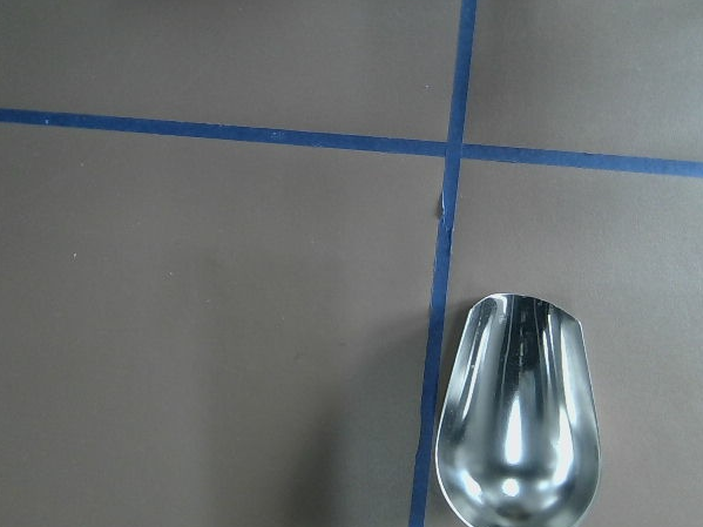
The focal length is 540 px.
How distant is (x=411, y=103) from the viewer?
0.367m

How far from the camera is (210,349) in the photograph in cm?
37.5

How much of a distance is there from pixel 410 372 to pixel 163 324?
0.174m

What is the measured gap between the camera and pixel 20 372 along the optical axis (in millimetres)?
385

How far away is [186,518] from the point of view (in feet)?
1.231

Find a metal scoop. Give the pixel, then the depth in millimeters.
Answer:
(519, 431), 338 millimeters

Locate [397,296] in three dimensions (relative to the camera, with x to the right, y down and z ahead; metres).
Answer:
(0.031, 0.022, 0.366)

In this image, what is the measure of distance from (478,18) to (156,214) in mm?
256

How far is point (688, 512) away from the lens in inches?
13.87

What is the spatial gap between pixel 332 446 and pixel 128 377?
0.494ft

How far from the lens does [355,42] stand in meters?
0.370

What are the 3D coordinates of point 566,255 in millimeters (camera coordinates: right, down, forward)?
(142, -5, 359)

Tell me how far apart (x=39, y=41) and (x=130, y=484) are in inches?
12.60

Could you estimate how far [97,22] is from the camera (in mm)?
383

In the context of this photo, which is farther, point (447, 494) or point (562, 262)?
point (562, 262)

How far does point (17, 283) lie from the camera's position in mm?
386

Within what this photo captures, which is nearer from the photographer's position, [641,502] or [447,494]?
[447,494]
